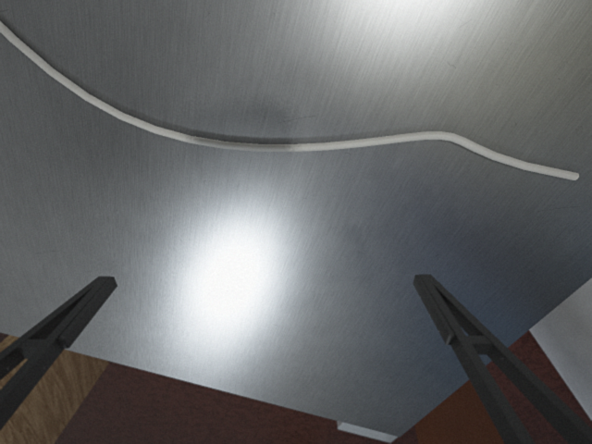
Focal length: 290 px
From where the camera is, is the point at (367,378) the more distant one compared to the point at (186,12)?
yes

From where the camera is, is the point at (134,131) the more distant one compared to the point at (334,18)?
yes

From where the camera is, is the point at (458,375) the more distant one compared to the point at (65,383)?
no

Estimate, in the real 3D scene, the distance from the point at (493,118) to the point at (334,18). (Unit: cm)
9.1 centimeters

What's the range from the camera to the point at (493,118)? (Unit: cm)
14.4 centimeters

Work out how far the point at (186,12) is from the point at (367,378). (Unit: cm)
30.4 centimeters

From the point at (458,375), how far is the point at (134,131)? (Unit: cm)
31.4 centimeters

